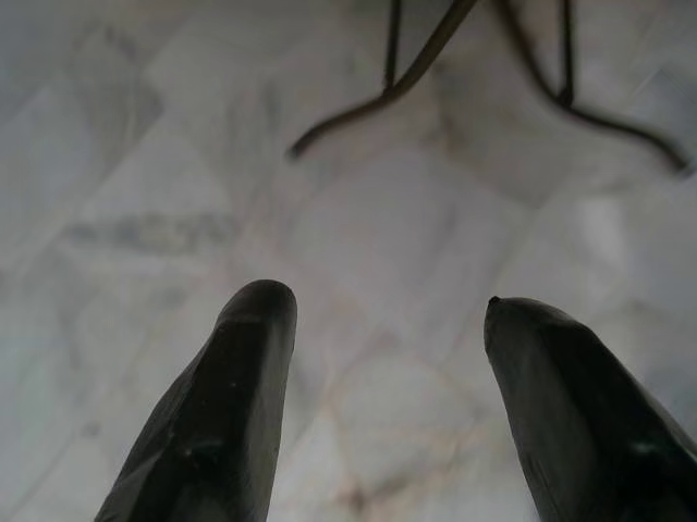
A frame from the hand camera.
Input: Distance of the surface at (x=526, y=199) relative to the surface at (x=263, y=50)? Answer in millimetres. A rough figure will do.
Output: around 619 millimeters
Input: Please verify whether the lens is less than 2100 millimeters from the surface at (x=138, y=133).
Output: yep
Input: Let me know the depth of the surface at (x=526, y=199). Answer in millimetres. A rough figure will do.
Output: around 795 millimeters
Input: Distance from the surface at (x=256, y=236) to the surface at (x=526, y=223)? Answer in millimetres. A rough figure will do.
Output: around 488 millimeters
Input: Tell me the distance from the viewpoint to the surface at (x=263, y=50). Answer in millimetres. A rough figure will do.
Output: around 934 millimeters
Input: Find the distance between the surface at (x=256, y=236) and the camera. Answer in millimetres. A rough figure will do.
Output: around 825 millimeters
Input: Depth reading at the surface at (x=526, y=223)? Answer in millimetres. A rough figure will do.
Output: around 785 millimeters
